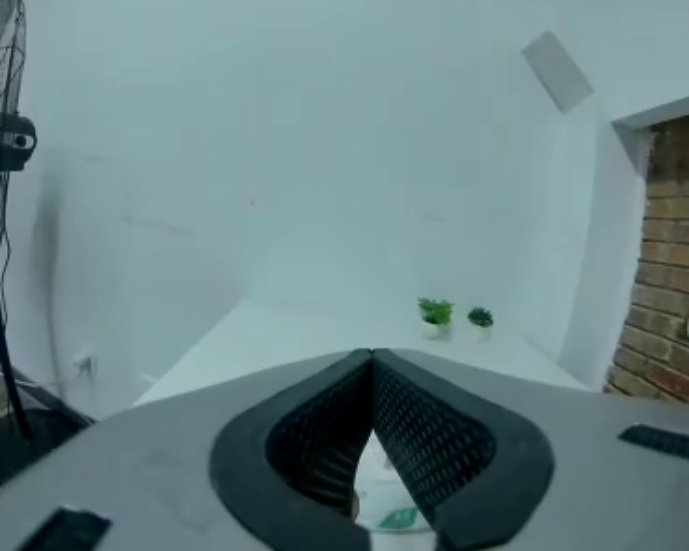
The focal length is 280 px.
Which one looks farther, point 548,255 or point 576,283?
point 548,255

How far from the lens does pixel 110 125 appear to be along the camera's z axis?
2.056 ft

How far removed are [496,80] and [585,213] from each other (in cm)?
43.8

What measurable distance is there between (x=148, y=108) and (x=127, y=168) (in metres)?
0.179

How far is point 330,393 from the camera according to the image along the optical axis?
8.5cm

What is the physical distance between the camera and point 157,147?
0.644 m

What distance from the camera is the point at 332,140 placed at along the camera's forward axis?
0.641 metres

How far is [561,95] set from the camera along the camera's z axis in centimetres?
56.2

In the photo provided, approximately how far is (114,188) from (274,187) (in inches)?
19.39

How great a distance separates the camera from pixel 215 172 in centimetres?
65.9

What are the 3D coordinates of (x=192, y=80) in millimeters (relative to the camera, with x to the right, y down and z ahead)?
(-429, -507, 602)

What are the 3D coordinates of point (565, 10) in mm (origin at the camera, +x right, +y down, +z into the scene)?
(597, -683, 408)

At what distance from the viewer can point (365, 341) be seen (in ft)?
2.041

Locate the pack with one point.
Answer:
(397, 533)

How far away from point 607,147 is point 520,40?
423 millimetres

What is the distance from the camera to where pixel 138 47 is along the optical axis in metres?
0.571
